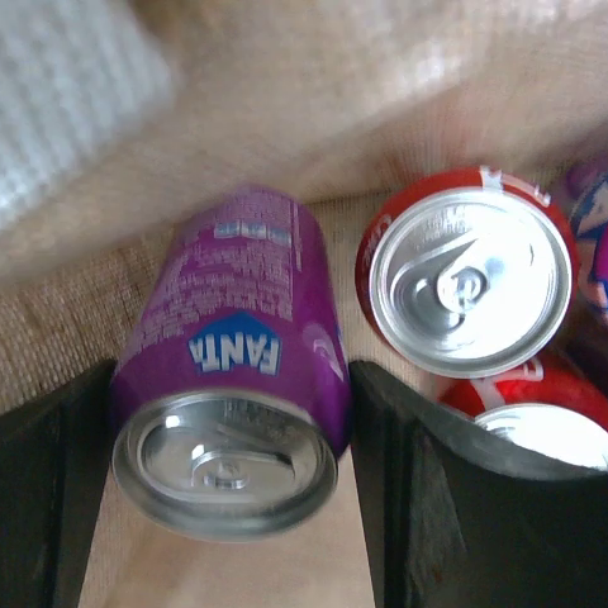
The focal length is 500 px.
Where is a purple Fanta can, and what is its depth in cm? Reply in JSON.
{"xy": [229, 389], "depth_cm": 10.9}
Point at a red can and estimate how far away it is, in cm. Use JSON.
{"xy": [547, 380], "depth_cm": 15.5}
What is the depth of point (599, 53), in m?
0.113
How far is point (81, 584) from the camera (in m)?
0.102
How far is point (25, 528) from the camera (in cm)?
7.8
